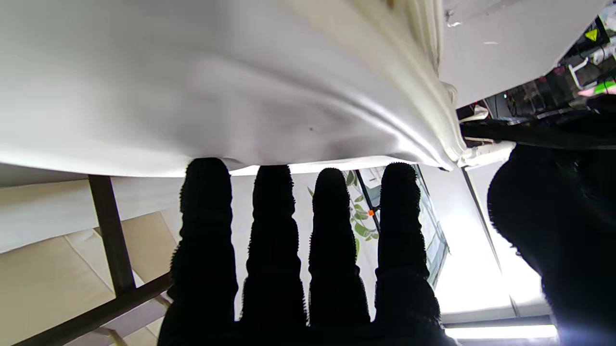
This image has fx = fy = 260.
**Question:** So how far away from us is point (498, 37) in this picture? I need it in cm. Answer in JSON.
**Answer:** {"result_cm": 34.3}

**Question:** point (148, 246) further than 30 centimetres from cam
Answer in JSON.
**Answer:** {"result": true}

**Question:** Point (498, 37) and point (453, 20): distance? I need it in cm. Answer in JSON.
**Answer:** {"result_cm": 13.7}

**Question:** Depth of point (453, 20) from the viewer? I need it in cm. Answer in JSON.
**Answer:** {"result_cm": 25.9}

**Question:** What's the length of the vector from point (148, 246) to point (13, 280)? I need it in cm. Answer in JSON.
**Answer:** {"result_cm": 15.1}

**Question:** How far away does point (34, 213) sit from the point where this was shot? I need it in cm. Answer in JSON.
**Answer:** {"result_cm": 32.1}

